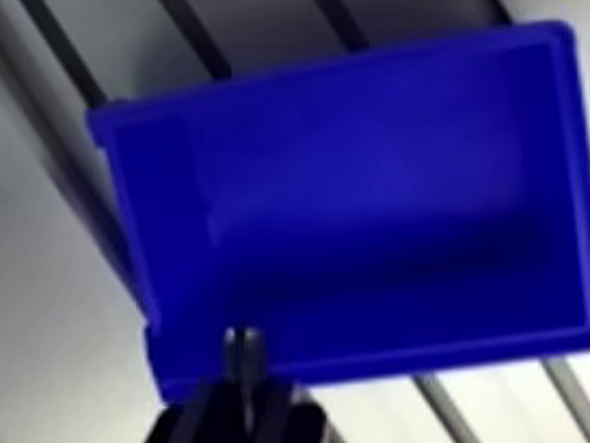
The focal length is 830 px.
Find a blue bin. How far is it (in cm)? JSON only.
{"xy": [355, 195], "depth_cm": 31.9}
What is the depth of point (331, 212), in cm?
32.2
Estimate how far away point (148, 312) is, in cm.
30.5
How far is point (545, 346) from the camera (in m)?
0.259
